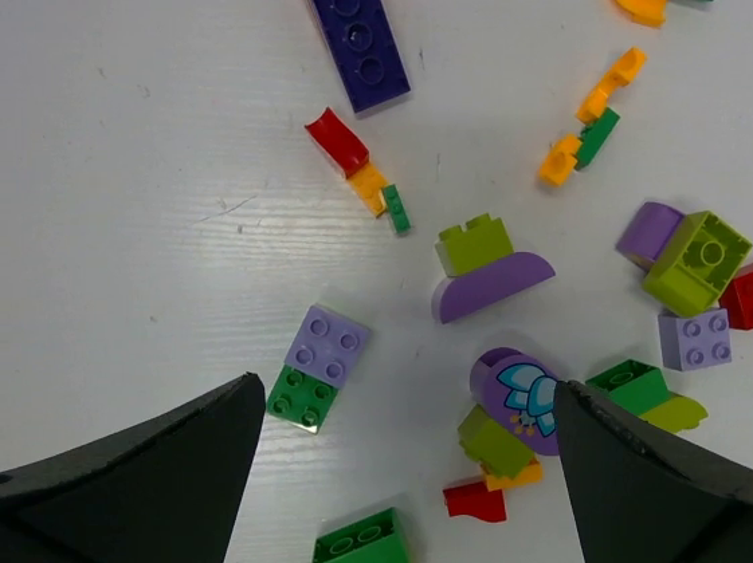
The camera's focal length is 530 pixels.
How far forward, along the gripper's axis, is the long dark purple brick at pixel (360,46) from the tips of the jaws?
18.9 cm
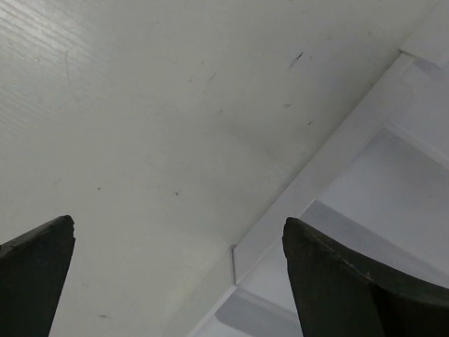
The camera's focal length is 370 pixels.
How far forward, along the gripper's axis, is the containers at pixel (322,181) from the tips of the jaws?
6.1 cm
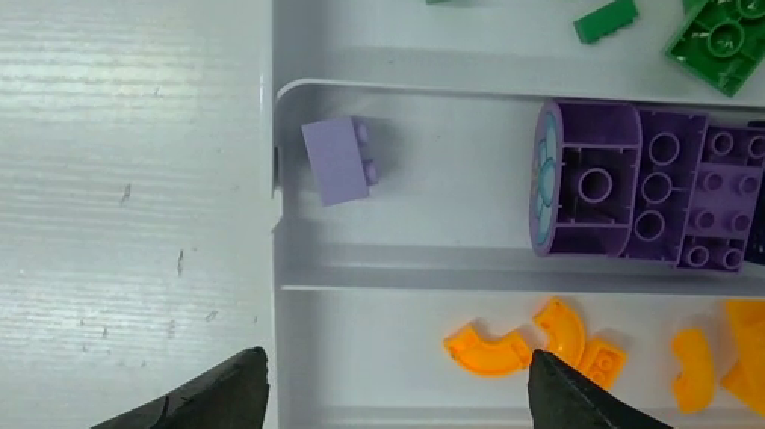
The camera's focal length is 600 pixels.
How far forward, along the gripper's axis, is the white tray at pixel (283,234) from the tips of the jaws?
9.8 cm
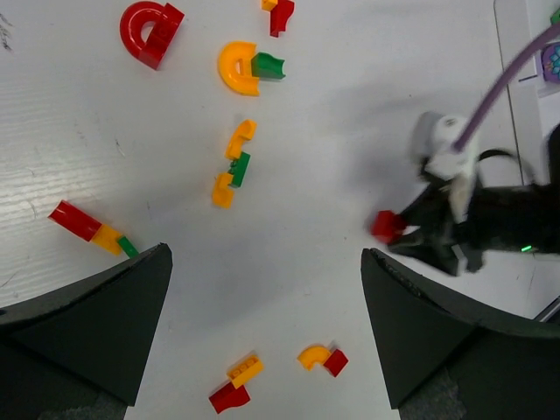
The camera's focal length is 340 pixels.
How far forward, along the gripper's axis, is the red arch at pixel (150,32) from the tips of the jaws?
19.9 cm
